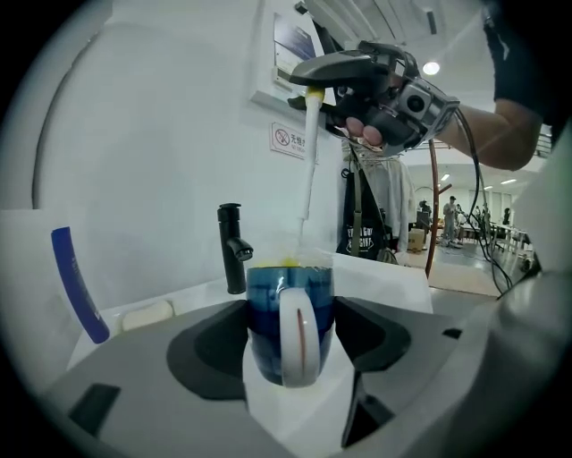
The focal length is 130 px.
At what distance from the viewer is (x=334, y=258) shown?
43.8 cm

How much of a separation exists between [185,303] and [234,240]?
0.168 meters

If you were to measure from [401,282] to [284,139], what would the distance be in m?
0.562

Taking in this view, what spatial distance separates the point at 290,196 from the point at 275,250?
19.5cm

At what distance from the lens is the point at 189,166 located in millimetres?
259

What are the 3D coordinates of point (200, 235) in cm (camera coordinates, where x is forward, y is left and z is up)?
(29.0, 21.1, -0.9)

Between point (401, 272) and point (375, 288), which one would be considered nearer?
point (375, 288)

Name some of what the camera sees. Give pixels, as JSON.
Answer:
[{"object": "blue cup", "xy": [289, 308]}]

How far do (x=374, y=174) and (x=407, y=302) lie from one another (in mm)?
1192

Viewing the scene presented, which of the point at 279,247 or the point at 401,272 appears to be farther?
the point at 279,247

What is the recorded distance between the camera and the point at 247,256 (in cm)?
18.5

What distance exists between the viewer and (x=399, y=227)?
950mm

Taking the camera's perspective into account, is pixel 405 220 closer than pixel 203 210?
No

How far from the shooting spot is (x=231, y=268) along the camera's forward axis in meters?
0.251

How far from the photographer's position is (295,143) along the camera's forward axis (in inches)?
18.33

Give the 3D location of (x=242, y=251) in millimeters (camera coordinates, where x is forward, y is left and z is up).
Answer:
(182, 64, -28)

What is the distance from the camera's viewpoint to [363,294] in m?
0.246

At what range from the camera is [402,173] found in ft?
2.860
